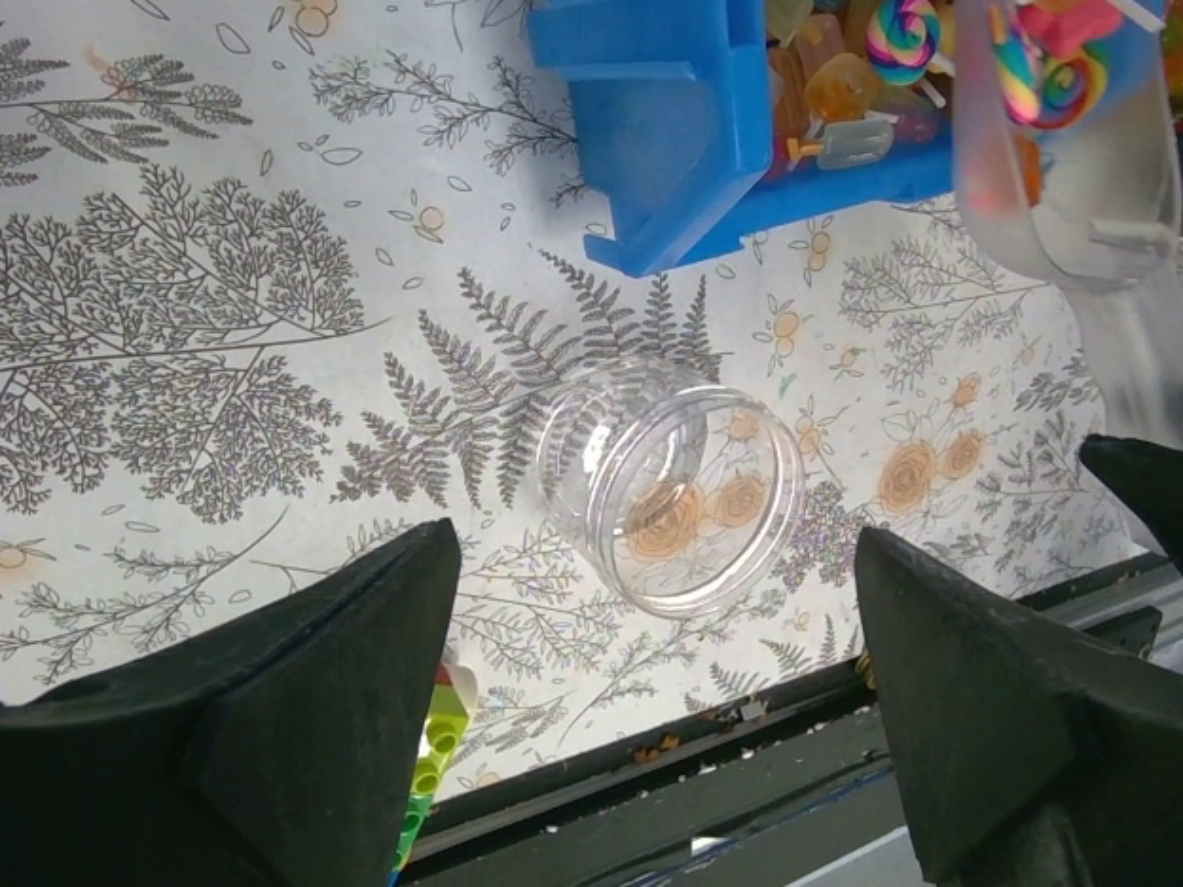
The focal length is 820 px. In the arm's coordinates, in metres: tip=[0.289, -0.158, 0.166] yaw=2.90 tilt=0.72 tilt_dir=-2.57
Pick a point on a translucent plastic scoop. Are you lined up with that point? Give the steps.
Translucent plastic scoop: at (1087, 237)
Where the gripper would land if lowered vertically: (418, 349)
Offset right in the picture: about 0.137 m
Offset up in the picture: about 0.045 m
Picture right, in the arm's axes = (cos(yaw), sin(yaw)) = (cos(2.90), sin(2.90)) = (-0.971, 0.239)
Picture up, in the arm's axes = (-sin(yaw), cos(yaw)) = (-0.239, -0.971)
Move = offset right * picture right + offset up * picture up = 0.137 * (-0.971, 0.239) + 0.045 * (-0.239, -0.971) = (-0.144, -0.011) m
Target = tip + move = (0.289, -0.158) + (-0.144, -0.011) = (0.145, -0.169) m
Length of the move = sqrt((-0.144)^2 + (-0.011)^2) = 0.144 m
Lined up (within 0.02 m)? 0.144 >= 0.02, so no
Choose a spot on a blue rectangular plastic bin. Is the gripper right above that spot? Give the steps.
Blue rectangular plastic bin: at (651, 42)
Where the gripper would land if lowered vertically: (418, 349)
Offset right in the picture: about 0.039 m
Offset up in the picture: about 0.089 m
Picture right, in the arm's axes = (cos(yaw), sin(yaw)) = (cos(2.90), sin(2.90)) = (-0.971, 0.239)
Picture up, in the arm's axes = (-sin(yaw), cos(yaw)) = (-0.239, -0.971)
Move = offset right * picture right + offset up * picture up = 0.039 * (-0.971, 0.239) + 0.089 * (-0.239, -0.971) = (-0.059, -0.077) m
Target = tip + move = (0.289, -0.158) + (-0.059, -0.077) = (0.230, -0.235) m
Length of the move = sqrt((-0.059)^2 + (-0.077)^2) = 0.097 m
Lined up (within 0.02 m)? 0.097 >= 0.02, so no
